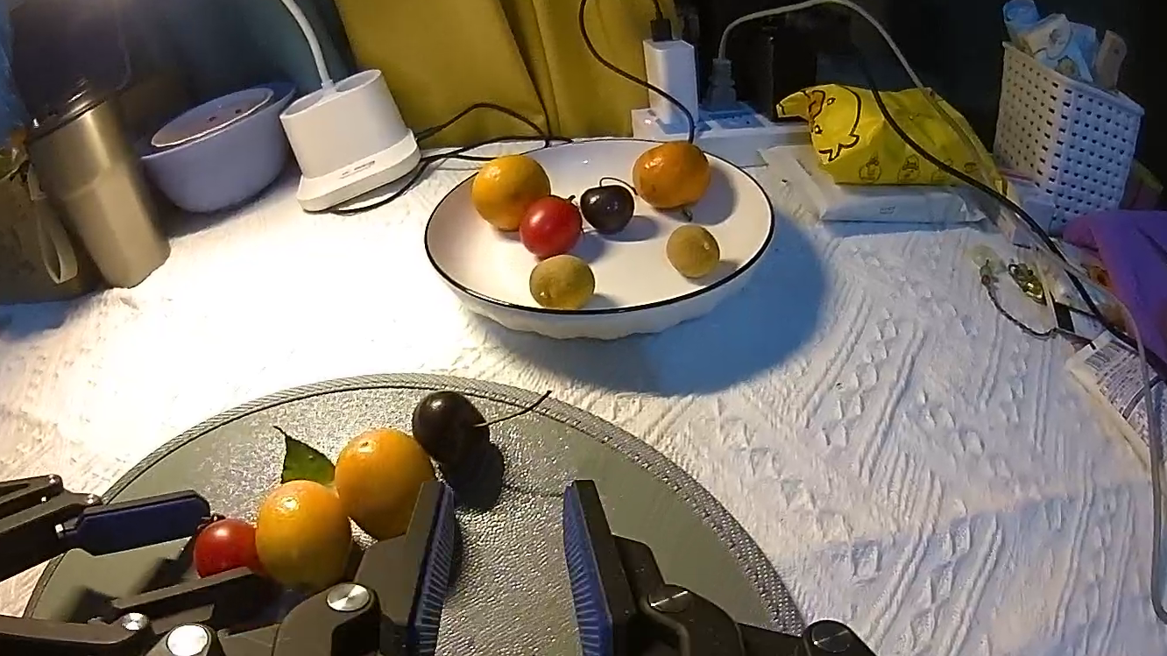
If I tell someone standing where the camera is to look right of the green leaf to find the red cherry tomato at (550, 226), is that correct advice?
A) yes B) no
A) yes

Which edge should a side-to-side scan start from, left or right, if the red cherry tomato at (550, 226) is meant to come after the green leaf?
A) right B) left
B) left

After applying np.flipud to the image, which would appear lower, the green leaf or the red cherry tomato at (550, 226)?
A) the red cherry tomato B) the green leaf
A) the red cherry tomato

